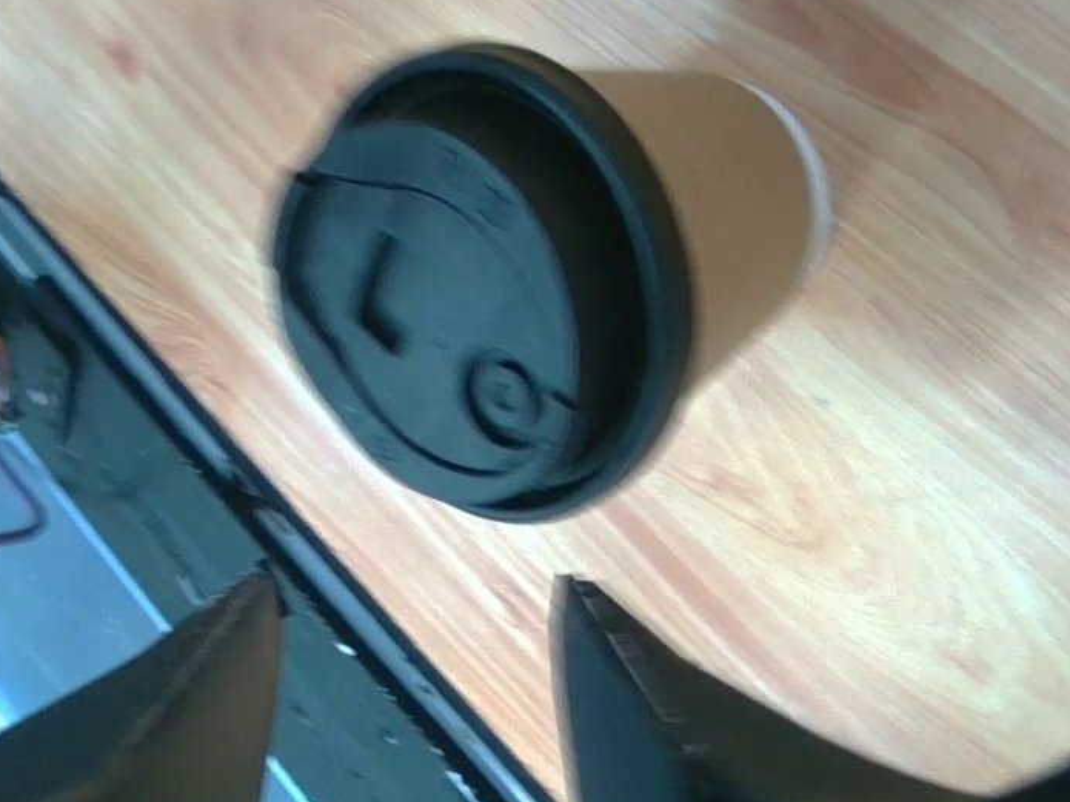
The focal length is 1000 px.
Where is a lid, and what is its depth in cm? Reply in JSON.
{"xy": [476, 228], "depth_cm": 16.2}
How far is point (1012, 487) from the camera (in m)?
0.22
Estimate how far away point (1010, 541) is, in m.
0.22
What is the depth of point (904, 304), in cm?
22.1
